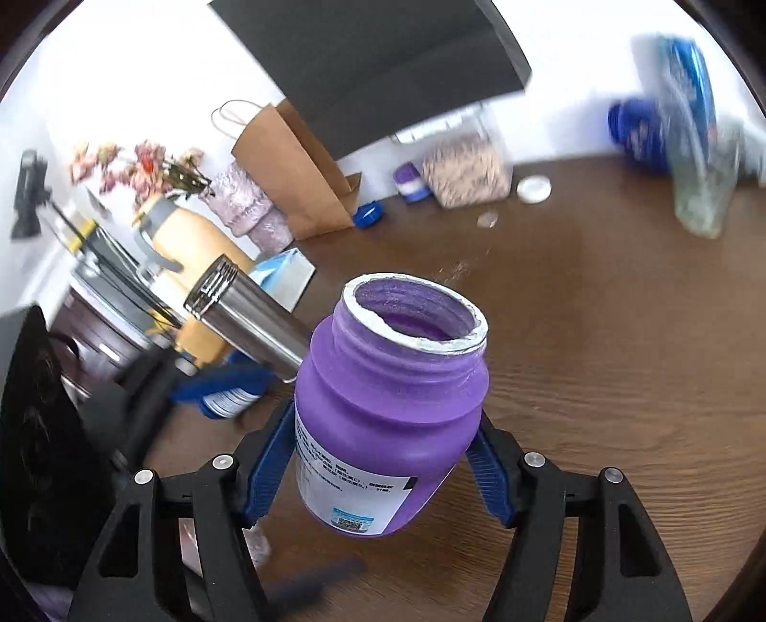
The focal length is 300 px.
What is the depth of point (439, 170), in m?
0.298
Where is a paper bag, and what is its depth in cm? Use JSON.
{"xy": [297, 177], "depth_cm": 43.7}
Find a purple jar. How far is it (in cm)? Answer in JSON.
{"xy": [388, 421], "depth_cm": 6.9}
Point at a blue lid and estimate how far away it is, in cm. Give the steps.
Position in the image: (367, 214)
Edges: (352, 222), (382, 207)
Apparent size = sqrt((382 - 352)**2 + (222 - 207)**2) = 34 px
Physical size ~ 5.2 cm
Depth = focal length * physical size / apparent size = 300 * 5.2 / 34 = 45.9 cm
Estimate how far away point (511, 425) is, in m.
0.160
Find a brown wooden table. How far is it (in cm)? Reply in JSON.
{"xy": [599, 335], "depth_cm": 15.5}
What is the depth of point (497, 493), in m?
0.070
